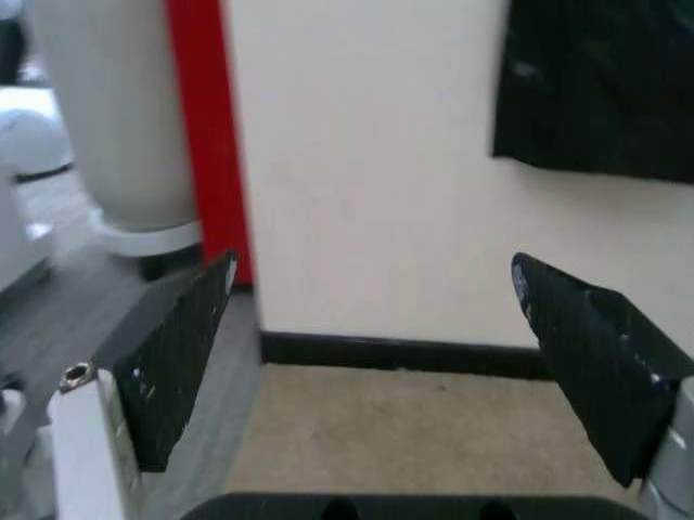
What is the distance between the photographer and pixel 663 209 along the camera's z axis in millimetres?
512

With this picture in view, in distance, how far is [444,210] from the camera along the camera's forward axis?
0.548m

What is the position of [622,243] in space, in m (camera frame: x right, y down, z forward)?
(0.430, -0.022, 0.536)

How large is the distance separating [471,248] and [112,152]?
74.5 centimetres

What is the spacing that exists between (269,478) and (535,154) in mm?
520

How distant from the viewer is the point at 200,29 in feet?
2.018

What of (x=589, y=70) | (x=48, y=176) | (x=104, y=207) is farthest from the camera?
(x=48, y=176)

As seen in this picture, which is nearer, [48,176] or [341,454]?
[341,454]

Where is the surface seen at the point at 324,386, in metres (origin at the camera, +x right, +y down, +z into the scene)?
(-0.037, 0.170, 0.636)

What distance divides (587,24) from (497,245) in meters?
0.247

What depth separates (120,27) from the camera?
659 mm

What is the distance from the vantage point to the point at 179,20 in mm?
615

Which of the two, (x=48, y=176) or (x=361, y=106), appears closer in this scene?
(x=361, y=106)

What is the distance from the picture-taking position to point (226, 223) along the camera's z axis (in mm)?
738

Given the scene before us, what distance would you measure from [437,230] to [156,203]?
0.638 metres

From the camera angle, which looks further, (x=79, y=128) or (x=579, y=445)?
(x=79, y=128)

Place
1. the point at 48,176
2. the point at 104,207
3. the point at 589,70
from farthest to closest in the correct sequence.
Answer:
the point at 48,176, the point at 104,207, the point at 589,70

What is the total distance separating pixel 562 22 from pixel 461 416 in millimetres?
451

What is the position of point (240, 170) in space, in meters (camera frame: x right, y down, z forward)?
(-0.209, -0.136, 0.693)

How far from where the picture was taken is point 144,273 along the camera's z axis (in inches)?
35.31

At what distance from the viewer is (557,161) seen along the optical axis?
1.557 feet

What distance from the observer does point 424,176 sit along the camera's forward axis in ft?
1.745

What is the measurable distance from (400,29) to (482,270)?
30.9 cm
